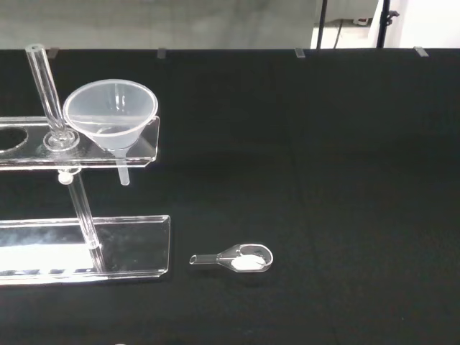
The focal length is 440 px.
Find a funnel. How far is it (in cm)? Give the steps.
Position in the image: (111, 111)
Edge pixels: (95, 142), (152, 92)
Size in pixels = sqrt((152 - 95)^2 + (142 - 92)^2) = 76 px
Physical size: about 8.0 cm
Distance = focal length * physical size / size in pixels = 440 * 8.0 / 76 = 46.3 cm
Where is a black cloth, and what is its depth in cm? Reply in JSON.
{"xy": [320, 157], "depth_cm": 73.3}
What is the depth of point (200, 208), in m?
0.640
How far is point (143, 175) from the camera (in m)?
0.686
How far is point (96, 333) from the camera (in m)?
0.497
